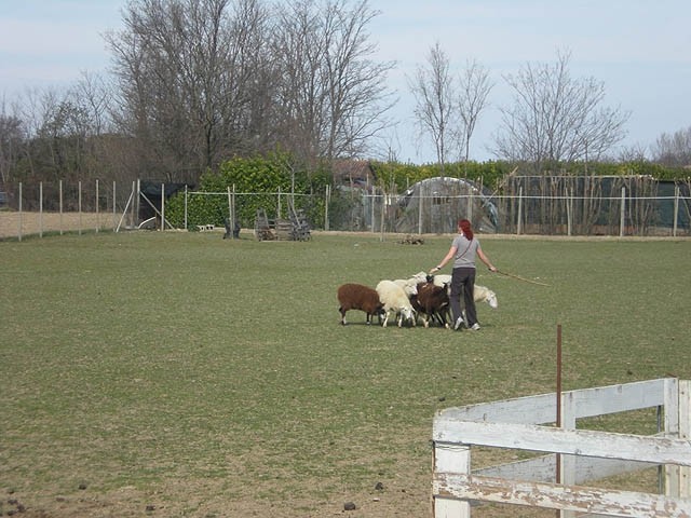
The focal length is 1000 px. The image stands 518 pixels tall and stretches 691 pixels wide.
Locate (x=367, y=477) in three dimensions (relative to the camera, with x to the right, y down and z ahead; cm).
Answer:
(18, 178, 815)

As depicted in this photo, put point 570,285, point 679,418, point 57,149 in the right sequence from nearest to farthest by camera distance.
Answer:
point 679,418
point 570,285
point 57,149

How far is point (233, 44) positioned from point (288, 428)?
5225 cm

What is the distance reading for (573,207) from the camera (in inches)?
1858

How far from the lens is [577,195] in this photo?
4744 centimetres

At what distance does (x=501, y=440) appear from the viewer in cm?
501

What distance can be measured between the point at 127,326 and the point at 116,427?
6944 mm

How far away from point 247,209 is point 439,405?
4166 centimetres

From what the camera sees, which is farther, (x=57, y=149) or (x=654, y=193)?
(x=57, y=149)

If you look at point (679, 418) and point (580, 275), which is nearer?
point (679, 418)

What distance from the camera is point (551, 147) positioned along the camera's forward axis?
6159 centimetres

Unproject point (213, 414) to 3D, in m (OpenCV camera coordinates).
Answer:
(-1.35, 1.60, 10.27)

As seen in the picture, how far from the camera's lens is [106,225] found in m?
47.9

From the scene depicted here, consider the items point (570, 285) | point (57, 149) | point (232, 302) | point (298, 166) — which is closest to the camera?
point (232, 302)

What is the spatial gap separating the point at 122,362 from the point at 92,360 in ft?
1.35

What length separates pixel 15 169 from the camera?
68.0 meters

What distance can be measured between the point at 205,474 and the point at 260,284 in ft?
52.5

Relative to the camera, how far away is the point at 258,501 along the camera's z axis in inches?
297

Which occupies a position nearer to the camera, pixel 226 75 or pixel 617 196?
pixel 617 196

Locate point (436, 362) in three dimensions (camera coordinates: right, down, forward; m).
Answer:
(1.22, 1.38, 13.40)

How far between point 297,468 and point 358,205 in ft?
140

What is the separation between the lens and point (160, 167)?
58.7 metres

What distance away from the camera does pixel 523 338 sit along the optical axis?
1561cm
